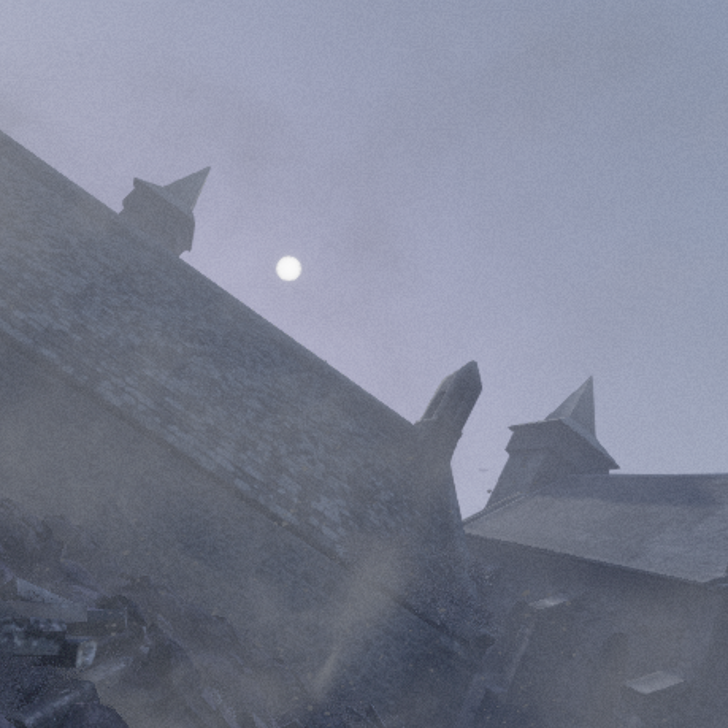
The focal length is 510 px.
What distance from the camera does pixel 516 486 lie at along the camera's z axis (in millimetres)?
28530

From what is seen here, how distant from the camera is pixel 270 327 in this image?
1997 centimetres

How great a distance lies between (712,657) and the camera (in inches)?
520

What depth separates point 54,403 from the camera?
11193 millimetres

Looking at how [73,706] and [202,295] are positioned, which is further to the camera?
[202,295]

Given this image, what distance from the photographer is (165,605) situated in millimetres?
7711

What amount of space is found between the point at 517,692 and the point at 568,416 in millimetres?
17305

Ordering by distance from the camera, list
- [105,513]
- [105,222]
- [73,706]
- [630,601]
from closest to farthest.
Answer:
[73,706] < [105,513] < [630,601] < [105,222]

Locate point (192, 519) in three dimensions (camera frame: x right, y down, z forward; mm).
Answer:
(-4052, 3662, 11779)

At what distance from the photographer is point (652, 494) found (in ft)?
70.2

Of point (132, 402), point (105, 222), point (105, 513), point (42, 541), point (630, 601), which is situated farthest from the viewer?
point (105, 222)

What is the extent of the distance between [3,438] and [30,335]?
7.93 feet

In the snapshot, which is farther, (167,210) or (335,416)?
(167,210)

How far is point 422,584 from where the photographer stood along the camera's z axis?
1398 cm

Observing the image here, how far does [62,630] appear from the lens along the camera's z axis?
447 centimetres

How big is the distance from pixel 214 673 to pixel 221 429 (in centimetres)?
711

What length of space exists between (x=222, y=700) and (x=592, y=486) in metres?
22.5

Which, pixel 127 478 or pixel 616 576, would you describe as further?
pixel 616 576

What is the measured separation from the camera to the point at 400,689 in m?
12.7

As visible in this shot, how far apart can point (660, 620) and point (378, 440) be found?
9.52 meters

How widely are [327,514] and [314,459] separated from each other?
1976 mm

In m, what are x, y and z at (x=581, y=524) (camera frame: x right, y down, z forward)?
(8.55, 6.35, 20.88)

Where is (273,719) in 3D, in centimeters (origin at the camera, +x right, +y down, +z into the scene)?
(-130, 504, 723)
